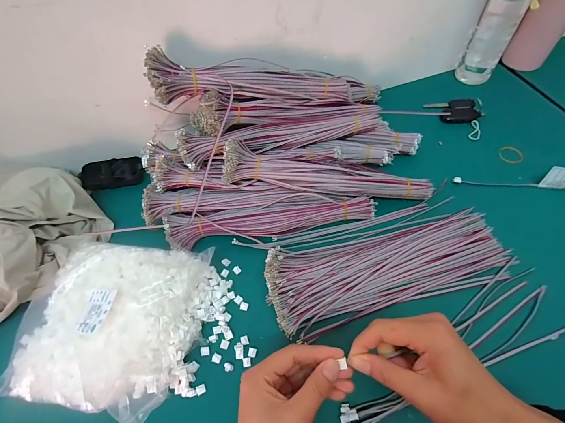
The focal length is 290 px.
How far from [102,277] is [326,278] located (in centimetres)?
28.1

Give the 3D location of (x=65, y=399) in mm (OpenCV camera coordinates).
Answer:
(-233, 202, 315)

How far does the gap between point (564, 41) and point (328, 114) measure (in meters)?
0.766

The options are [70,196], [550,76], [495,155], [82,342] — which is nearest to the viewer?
[82,342]

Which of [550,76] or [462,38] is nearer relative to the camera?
[462,38]

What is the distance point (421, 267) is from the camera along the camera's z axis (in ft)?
1.220

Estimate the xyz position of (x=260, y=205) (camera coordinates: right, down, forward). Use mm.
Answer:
(-32, -9, 419)

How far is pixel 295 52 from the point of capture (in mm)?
450

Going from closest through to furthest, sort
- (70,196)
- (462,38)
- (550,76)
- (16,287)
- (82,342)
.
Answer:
(82,342), (16,287), (70,196), (462,38), (550,76)

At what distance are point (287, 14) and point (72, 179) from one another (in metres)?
0.412

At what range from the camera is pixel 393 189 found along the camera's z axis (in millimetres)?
417

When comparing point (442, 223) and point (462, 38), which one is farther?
point (462, 38)

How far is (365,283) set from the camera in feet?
1.211

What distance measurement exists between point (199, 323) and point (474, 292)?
33.9 centimetres

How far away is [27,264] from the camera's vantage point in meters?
0.376

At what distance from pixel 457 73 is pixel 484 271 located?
40.1 centimetres

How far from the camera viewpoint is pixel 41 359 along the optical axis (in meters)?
0.324

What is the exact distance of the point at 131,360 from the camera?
31.8 cm

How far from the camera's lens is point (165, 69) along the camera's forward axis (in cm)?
36.6

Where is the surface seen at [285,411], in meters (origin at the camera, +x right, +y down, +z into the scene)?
(0.002, 0.156, 0.233)

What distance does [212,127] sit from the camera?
39.6 cm

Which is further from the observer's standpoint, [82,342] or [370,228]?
[370,228]

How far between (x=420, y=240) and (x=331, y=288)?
0.133 metres
